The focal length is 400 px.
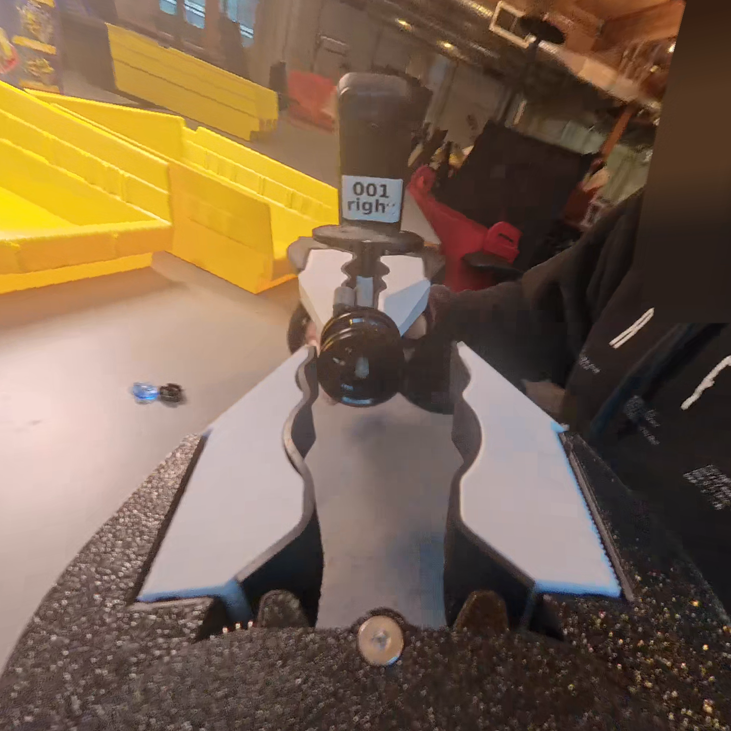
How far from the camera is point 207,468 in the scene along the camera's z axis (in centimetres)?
8.5

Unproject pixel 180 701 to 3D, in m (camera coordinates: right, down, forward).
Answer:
(-0.021, 0.040, 0.045)

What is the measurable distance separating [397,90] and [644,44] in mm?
7098

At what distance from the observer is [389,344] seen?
0.132 metres

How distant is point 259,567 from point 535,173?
4.762ft

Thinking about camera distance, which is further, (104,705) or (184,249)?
(184,249)

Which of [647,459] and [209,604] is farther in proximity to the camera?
[647,459]

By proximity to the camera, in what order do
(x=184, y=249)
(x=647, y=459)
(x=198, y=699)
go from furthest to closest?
(x=184, y=249), (x=647, y=459), (x=198, y=699)

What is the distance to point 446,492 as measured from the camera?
291 millimetres

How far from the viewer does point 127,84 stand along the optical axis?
0.865m

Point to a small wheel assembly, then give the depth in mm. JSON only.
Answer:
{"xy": [359, 367], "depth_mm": 132}

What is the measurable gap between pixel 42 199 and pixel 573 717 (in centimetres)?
59.2

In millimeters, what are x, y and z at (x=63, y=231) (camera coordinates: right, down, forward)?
(-229, -99, 327)

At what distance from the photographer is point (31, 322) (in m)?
0.309

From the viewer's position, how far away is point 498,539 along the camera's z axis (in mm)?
66

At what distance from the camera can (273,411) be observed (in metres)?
0.102

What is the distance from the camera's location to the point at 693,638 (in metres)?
0.050

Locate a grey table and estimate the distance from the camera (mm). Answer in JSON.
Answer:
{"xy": [48, 429], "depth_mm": 236}

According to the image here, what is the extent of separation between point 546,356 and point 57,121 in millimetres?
528
